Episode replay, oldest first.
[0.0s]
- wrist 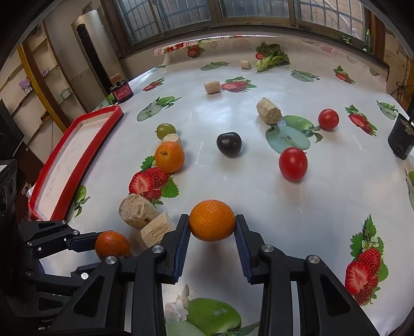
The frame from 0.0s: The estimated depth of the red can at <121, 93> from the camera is 14.3 inches.
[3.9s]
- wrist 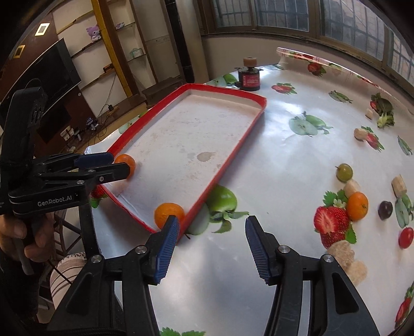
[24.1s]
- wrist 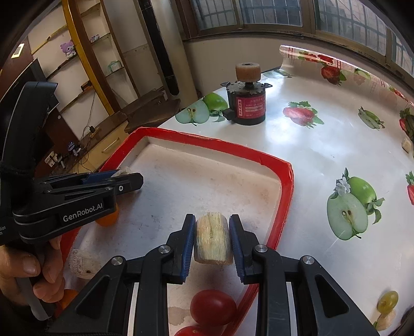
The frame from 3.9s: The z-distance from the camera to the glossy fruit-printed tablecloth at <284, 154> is 8.8 inches.
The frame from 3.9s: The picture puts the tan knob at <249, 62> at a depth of 11.9 inches.
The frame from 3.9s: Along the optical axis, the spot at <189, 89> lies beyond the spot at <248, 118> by 2.7 inches.
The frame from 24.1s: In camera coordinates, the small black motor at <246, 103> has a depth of 7.9 inches.
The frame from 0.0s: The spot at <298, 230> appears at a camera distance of 4.9 inches.
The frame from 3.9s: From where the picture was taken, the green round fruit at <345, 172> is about 6.5 inches away.
